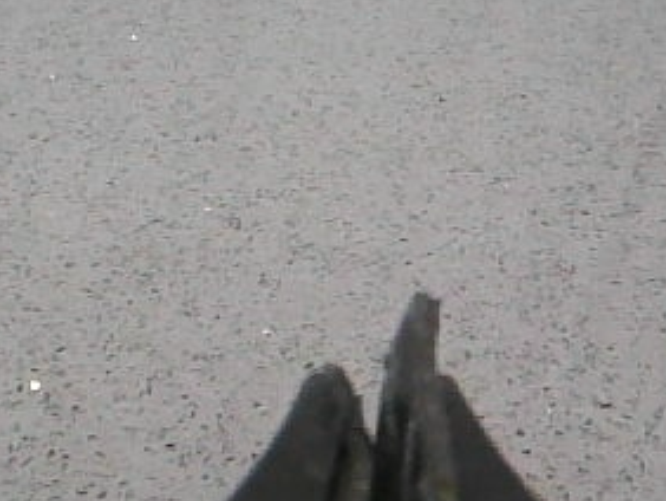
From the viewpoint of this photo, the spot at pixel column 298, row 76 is 518 millimetres away.
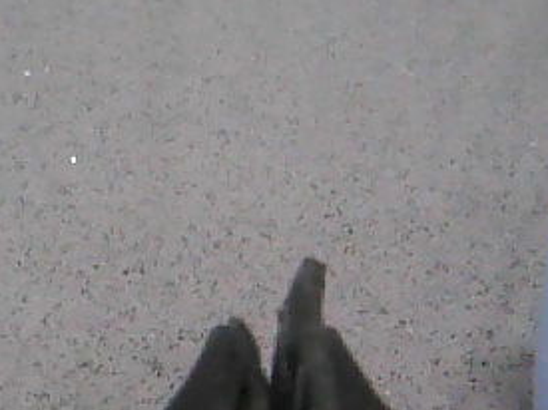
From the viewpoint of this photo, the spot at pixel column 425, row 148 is 531 millimetres away.
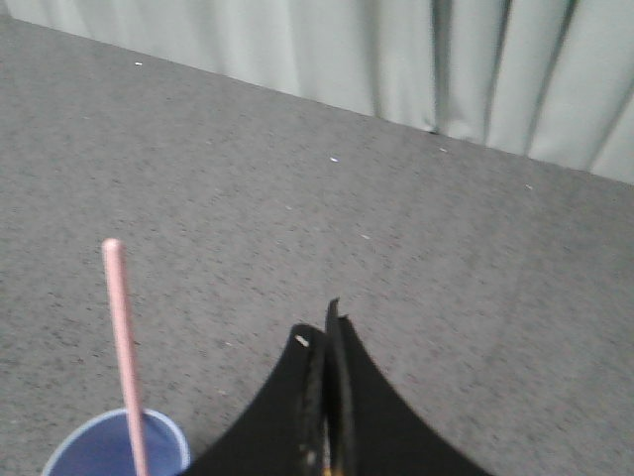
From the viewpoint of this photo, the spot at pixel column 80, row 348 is 432 millimetres away.
